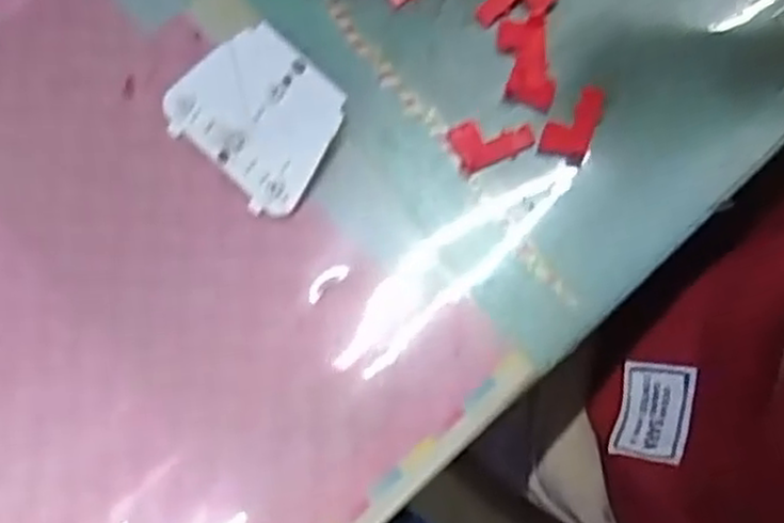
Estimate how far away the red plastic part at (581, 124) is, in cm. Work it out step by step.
Opposite edges: (588, 85), (558, 157)
Real size ~ 3.7 cm
Size in the image = sqrt((588 - 558)**2 + (157 - 85)**2) = 78 px
Focal length ~ 810 px
Depth = focal length * real size / size in the image = 810 * 3.7 / 78 = 38.4 cm
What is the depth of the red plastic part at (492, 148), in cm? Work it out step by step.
Opposite edges: (455, 155), (529, 125)
Real size ~ 3.9 cm
Size in the image = sqrt((529 - 455)**2 + (155 - 125)**2) = 80 px
Depth = focal length * real size / size in the image = 810 * 3.9 / 80 = 39.5 cm
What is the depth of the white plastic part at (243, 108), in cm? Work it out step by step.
Opposite edges: (180, 78), (304, 196)
Real size ~ 8.2 cm
Size in the image = sqrt((304 - 180)**2 + (196 - 78)**2) = 171 px
Depth = focal length * real size / size in the image = 810 * 8.2 / 171 = 38.8 cm
